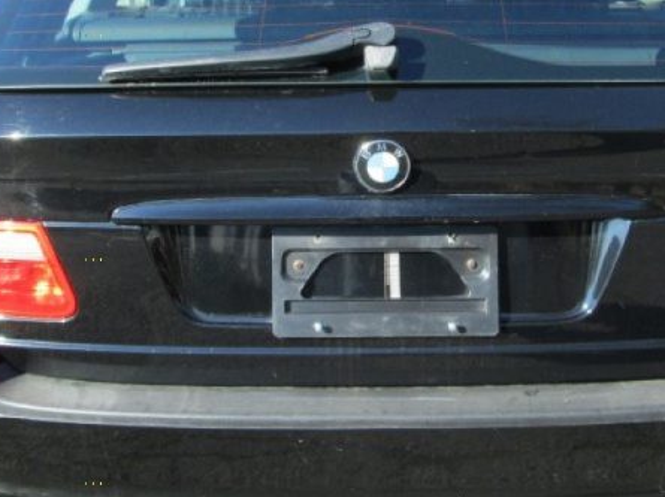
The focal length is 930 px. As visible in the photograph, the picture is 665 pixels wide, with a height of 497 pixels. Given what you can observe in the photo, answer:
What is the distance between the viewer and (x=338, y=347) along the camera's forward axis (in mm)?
1783

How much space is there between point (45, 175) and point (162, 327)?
36cm

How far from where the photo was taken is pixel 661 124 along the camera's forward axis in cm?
170

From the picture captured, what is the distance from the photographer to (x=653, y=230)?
5.64ft

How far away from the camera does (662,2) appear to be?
2.03 meters

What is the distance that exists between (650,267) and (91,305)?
1062 mm

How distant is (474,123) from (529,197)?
17cm

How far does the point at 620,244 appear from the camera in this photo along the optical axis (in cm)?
172

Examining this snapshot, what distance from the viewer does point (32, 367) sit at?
74.0 inches

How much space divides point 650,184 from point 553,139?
0.20 metres

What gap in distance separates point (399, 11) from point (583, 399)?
0.85 metres

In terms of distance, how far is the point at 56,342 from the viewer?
1857mm

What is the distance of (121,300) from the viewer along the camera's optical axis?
180 centimetres

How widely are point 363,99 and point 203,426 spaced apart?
0.67 meters

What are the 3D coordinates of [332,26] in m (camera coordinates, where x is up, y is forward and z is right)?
(0.45, 1.86, 0.00)

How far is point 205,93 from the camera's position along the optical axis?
1768 mm

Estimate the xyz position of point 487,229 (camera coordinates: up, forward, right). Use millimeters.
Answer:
(36, 1725, 290)

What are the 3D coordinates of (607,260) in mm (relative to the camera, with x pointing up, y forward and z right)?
(-23, 1737, 518)
